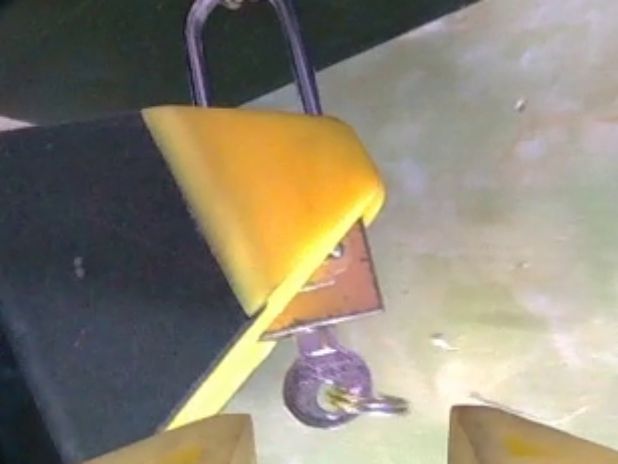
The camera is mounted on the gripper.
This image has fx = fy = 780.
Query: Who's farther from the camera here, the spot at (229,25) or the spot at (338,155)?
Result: the spot at (229,25)
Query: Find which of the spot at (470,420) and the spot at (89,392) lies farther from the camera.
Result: the spot at (89,392)
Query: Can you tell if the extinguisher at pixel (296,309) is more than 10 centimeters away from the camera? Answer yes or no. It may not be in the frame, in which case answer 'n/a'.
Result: n/a
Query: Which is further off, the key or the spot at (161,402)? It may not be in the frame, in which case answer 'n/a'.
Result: the key
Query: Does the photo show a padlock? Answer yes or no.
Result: yes
